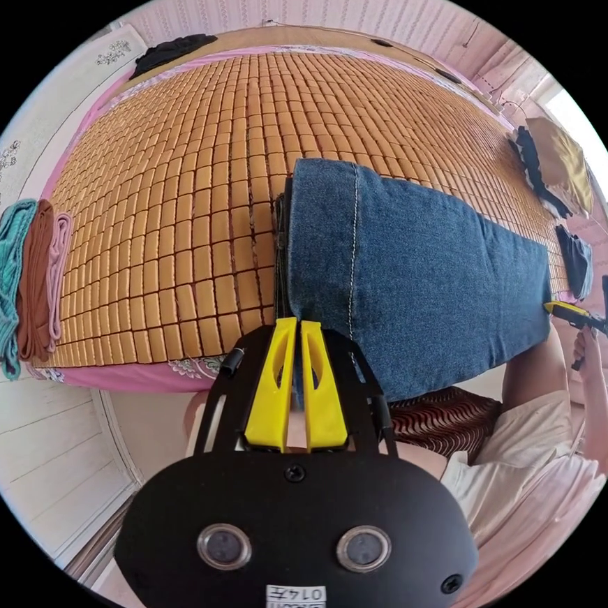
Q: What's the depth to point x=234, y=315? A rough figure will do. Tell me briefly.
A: Point x=234, y=315 is at a depth of 26 centimetres.
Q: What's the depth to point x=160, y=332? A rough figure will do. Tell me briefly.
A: Point x=160, y=332 is at a depth of 25 centimetres.
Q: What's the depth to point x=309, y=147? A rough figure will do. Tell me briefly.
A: Point x=309, y=147 is at a depth of 30 centimetres.
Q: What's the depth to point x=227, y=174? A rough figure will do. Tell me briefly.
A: Point x=227, y=174 is at a depth of 29 centimetres.
